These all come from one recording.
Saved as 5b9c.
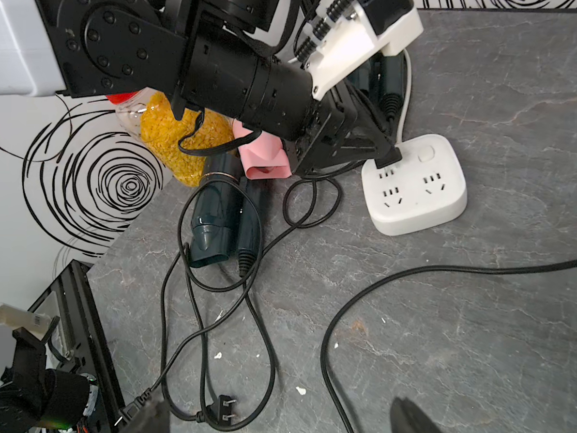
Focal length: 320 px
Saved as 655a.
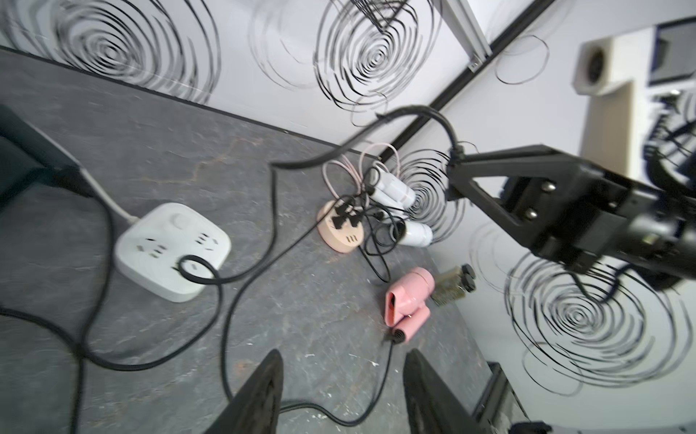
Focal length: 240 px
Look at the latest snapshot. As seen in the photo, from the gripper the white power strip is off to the left.
